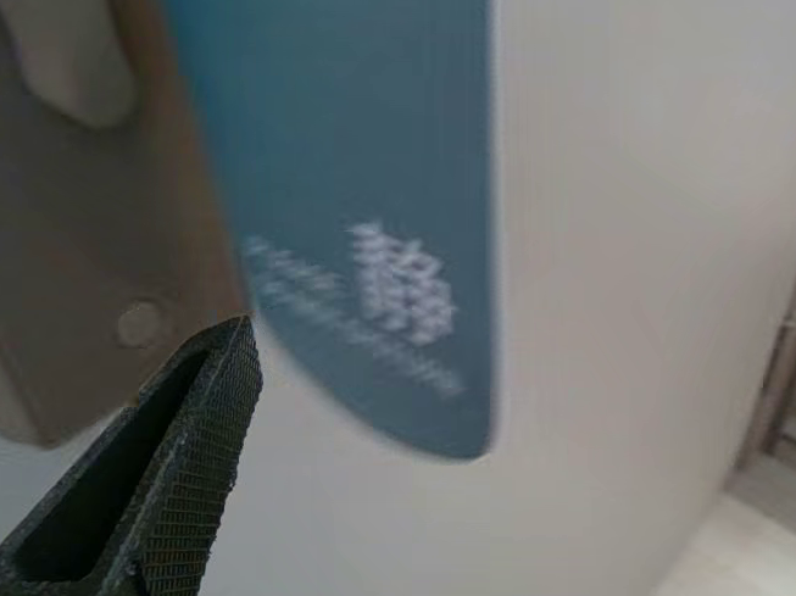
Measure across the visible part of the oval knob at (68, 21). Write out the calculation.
Real span ~ 2.4 cm
Edges: (13, 46), (109, 3)
Apparent span = sqrt((109 - 13)**2 + (46 - 3)**2) = 105 px
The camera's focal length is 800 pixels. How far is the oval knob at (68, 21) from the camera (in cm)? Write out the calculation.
Depth = focal length * real span / apparent span = 800 * 2.4 / 105 = 18.3 cm
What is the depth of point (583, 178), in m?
0.451
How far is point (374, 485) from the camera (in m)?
0.403
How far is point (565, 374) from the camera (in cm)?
53.5
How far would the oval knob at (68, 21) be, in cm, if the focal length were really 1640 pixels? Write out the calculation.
Depth = focal length * real span / apparent span = 1640 * 2.4 / 105 = 37.5 cm
